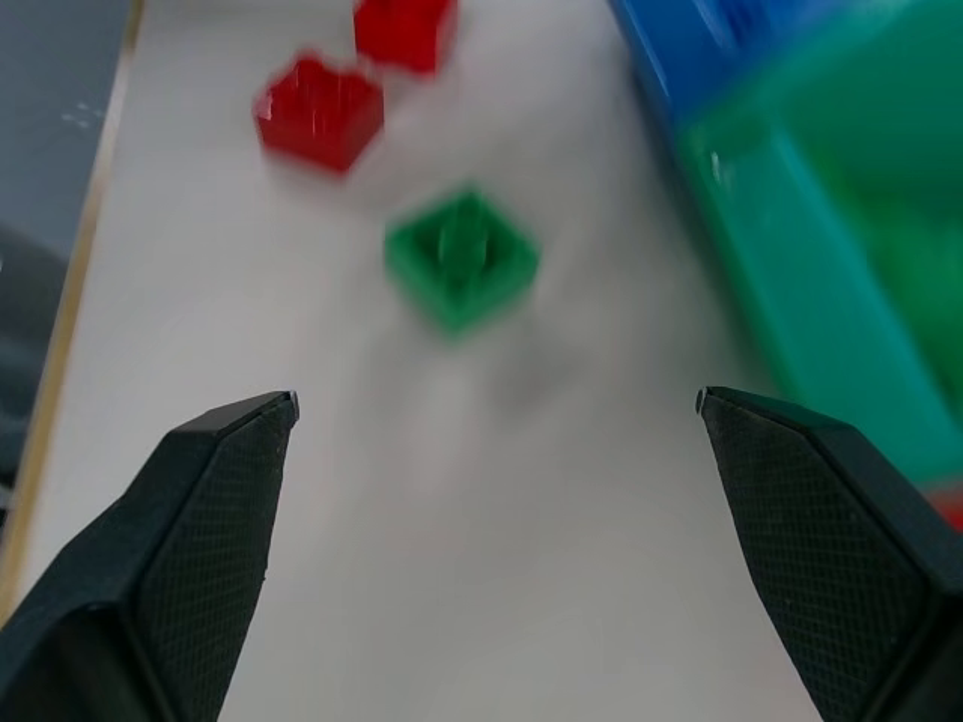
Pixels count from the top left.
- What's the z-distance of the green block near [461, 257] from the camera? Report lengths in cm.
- The depth is 18.9 centimeters.
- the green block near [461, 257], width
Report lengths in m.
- roughly 0.041 meters
